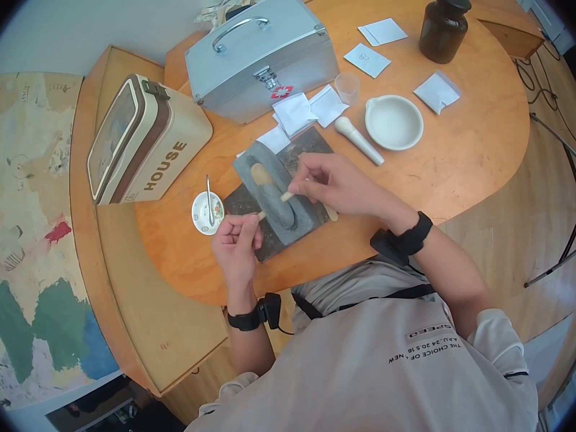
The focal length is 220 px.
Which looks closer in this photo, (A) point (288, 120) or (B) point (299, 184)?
(B) point (299, 184)

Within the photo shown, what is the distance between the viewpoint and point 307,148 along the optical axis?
36.5 centimetres

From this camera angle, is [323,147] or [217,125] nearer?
[323,147]

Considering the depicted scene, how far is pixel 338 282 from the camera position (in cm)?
45.6

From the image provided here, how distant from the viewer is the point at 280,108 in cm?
39.7

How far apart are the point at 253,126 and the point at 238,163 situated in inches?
5.01

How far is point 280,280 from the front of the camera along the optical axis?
1.493ft

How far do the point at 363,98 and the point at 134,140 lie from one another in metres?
0.42

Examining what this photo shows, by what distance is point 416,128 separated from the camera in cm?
29.6

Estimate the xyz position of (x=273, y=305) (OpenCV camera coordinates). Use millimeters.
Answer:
(-25, 158, 372)

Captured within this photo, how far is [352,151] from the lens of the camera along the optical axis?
374mm

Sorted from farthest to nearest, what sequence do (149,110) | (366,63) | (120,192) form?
(120,192) > (366,63) > (149,110)

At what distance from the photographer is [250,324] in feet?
1.13

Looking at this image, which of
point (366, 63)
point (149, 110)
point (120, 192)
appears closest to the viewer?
point (149, 110)

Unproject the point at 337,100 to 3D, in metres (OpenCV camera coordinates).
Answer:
(0.094, -0.217, 0.366)

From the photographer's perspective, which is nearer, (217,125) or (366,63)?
(366,63)

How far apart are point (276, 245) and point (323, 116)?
0.837 ft

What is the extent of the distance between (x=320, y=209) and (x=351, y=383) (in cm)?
26.5

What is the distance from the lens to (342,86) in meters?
0.36

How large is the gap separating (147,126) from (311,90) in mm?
316

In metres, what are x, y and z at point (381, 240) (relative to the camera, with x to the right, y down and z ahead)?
(0.142, 0.036, 0.315)

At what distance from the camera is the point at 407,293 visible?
0.37 meters

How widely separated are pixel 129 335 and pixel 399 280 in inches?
32.66
